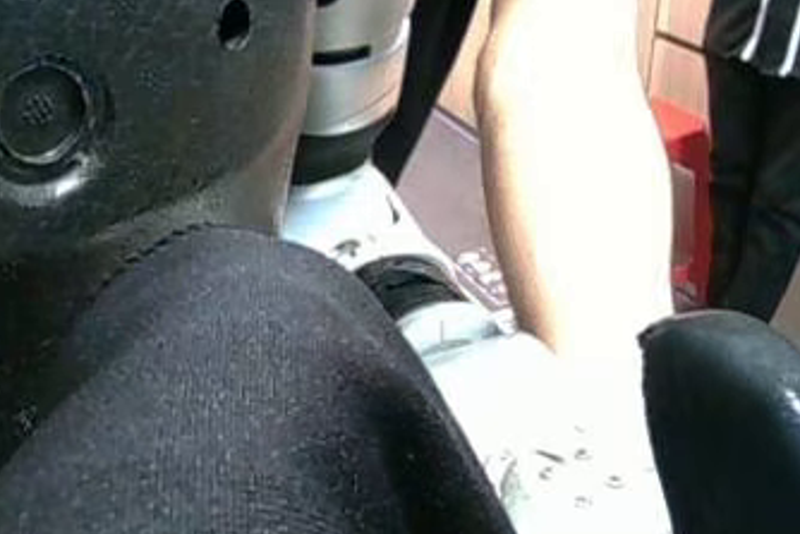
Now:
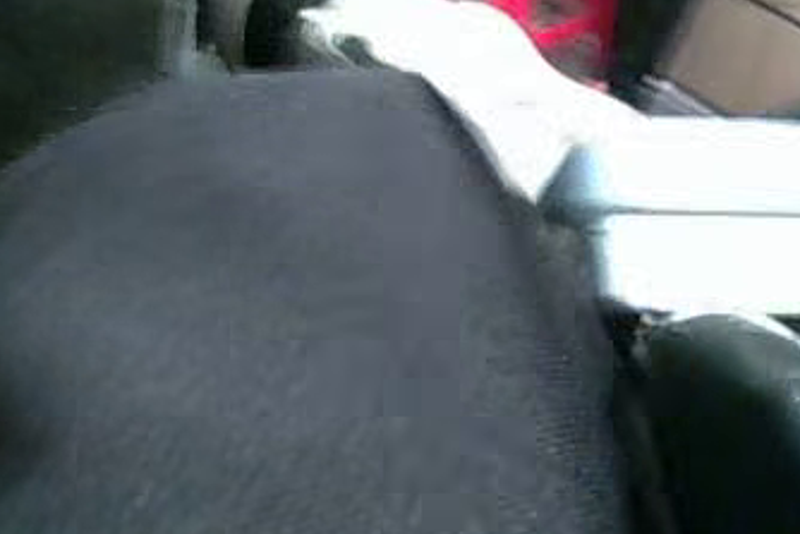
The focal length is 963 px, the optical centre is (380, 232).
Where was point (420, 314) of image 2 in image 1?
moved
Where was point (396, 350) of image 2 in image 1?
moved
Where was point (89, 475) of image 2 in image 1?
on the gripper
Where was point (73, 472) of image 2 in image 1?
on the gripper
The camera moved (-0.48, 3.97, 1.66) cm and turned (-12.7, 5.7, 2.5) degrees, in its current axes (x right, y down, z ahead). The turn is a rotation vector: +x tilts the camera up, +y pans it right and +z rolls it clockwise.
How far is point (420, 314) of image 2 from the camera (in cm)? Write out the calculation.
Match in image 1: it moved, so can't triangulate
Depth by eye ~ 8.0 cm
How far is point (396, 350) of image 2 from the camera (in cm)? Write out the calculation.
Match in image 1: it moved, so can't triangulate
Depth by eye ~ 7.6 cm
